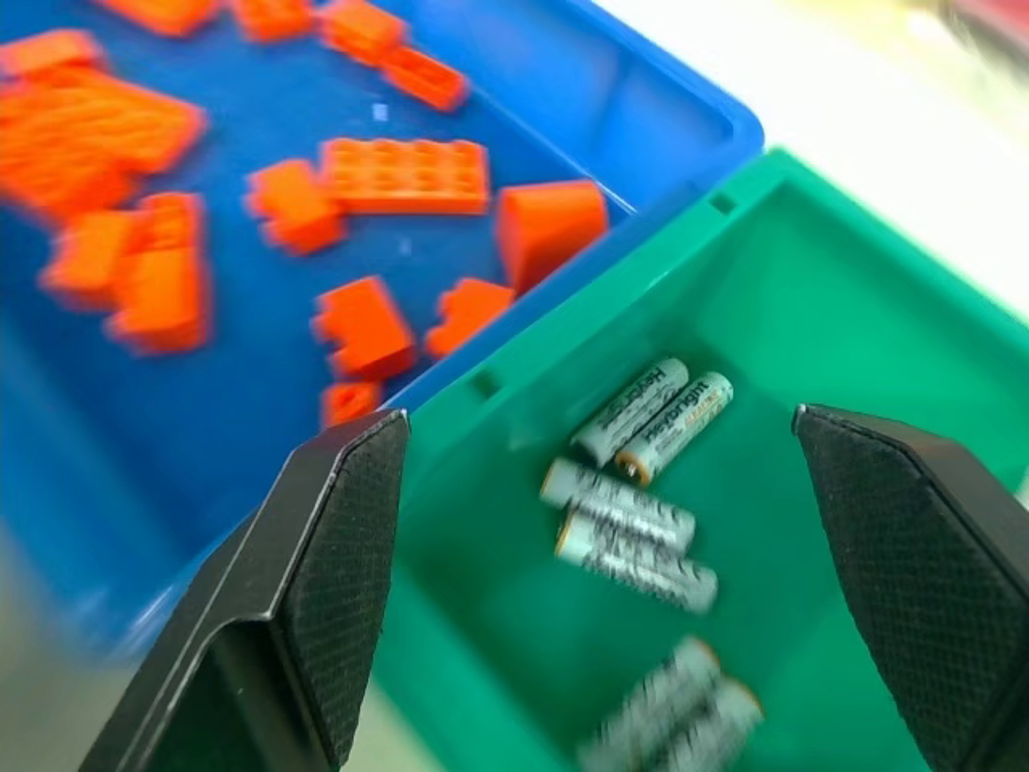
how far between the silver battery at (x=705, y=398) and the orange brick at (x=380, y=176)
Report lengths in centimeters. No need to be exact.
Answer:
roughly 14 centimeters
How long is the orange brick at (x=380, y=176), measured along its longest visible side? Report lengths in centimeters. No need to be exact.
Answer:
Around 6 centimeters, longest side.
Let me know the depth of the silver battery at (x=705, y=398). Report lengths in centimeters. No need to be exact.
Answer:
The depth is 22 centimeters.
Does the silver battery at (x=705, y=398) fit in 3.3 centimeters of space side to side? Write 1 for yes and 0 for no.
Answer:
1
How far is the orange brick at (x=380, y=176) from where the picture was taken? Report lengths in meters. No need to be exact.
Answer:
I'd estimate 0.24 meters.
